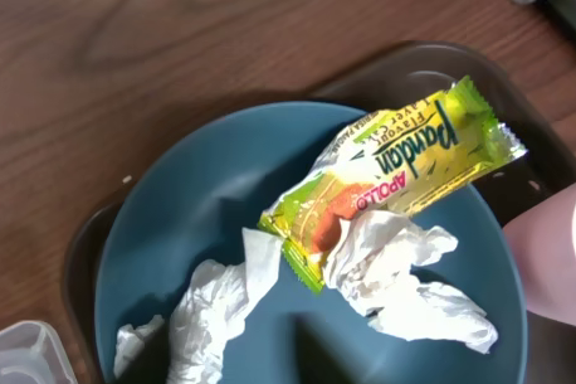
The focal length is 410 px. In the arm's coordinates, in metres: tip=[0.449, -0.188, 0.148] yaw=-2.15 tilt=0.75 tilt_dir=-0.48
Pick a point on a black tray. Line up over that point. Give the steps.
Black tray: pixel (572, 383)
Going straight down, the gripper lands at: (247, 318)
Error right in the picture ≈ 0.173 m
Error up in the picture ≈ -0.032 m
Picture right, in the arm's axes = (cos(yaw), sin(yaw)) = (cos(-2.15), sin(-2.15)) = (-0.547, -0.837)
Picture up, in the arm's axes = (-sin(yaw), cos(yaw)) = (0.837, -0.547)
Move = error right * picture right + error up * picture up = 0.173 * (-0.547, -0.837) + (-0.032) * (0.837, -0.547) = (-0.121, -0.127) m
New position = tip + move = (0.449, -0.188) + (-0.121, -0.127) = (0.328, -0.315) m
Length of the move = sqrt((-0.121)^2 + (-0.127)^2) = 0.175 m
Lined up before moving (within 0.02 m)? 0.175 >= 0.02, so no
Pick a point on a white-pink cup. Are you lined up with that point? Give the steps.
White-pink cup: pixel (567, 236)
Going straight down, the gripper lands at: (247, 318)
Error right in the picture ≈ 0.130 m
Error up in the picture ≈ 0.034 m
Picture right, in the arm's axes = (cos(yaw), sin(yaw)) = (cos(-2.15), sin(-2.15)) = (-0.547, -0.837)
Picture up, in the arm's axes = (-sin(yaw), cos(yaw)) = (0.837, -0.547)
Move = error right * picture right + error up * picture up = 0.130 * (-0.547, -0.837) + 0.034 * (0.837, -0.547) = (-0.043, -0.127) m
New position = tip + move = (0.449, -0.188) + (-0.043, -0.127) = (0.406, -0.315) m
Length of the move = sqrt((-0.043)^2 + (-0.127)^2) = 0.134 m
Lined up (within 0.02 m)? 0.134 >= 0.02, so no
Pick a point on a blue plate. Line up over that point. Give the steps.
Blue plate: pixel (201, 197)
Going straight down, the gripper lands at: (247, 318)
Error right in the picture ≈ -0.027 m
Error up in the picture ≈ 0.069 m
Picture right, in the arm's axes = (cos(yaw), sin(yaw)) = (cos(-2.15), sin(-2.15)) = (-0.547, -0.837)
Picture up, in the arm's axes = (-sin(yaw), cos(yaw)) = (0.837, -0.547)
Move = error right * picture right + error up * picture up = -0.027 * (-0.547, -0.837) + 0.069 * (0.837, -0.547) = (0.073, -0.015) m
New position = tip + move = (0.449, -0.188) + (0.073, -0.015) = (0.522, -0.203) m
Length of the move = sqrt(0.073^2 + (-0.015)^2) = 0.075 m
Lined up before moving (within 0.02 m)? 0.075 >= 0.02, so no
